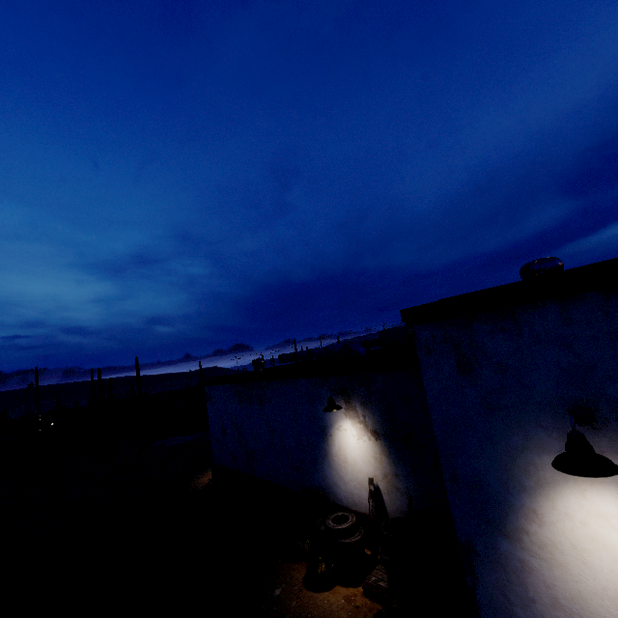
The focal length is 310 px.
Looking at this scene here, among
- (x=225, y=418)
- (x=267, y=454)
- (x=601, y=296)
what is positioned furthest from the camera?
(x=225, y=418)

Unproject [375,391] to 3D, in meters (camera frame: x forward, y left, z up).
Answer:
(6.85, -1.47, -1.83)

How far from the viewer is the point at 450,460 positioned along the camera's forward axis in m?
4.07

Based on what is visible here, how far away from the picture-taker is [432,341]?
166 inches

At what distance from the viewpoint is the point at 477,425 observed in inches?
150

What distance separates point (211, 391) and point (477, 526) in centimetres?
1088

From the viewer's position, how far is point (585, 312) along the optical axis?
3.06 metres

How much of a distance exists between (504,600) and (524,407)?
2358mm

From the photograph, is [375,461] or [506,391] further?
[375,461]

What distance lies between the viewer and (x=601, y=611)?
3.04 m

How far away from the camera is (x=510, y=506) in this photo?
358 centimetres

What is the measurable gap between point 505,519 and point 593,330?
7.84 ft

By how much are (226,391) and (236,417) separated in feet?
3.55

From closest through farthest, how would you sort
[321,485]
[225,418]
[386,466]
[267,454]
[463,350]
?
[463,350]
[386,466]
[321,485]
[267,454]
[225,418]

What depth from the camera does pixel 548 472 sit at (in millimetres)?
3309

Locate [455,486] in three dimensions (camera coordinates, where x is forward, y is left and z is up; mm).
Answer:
(4039, -1912, -2316)

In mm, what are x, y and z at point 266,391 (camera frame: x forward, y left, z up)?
(9945, 1383, -2657)

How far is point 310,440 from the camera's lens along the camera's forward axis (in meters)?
8.45

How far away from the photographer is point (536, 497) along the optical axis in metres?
3.40

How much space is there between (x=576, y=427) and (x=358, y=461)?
4.99m

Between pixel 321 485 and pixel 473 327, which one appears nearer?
pixel 473 327

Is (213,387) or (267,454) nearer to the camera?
(267,454)

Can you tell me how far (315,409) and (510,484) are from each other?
522cm
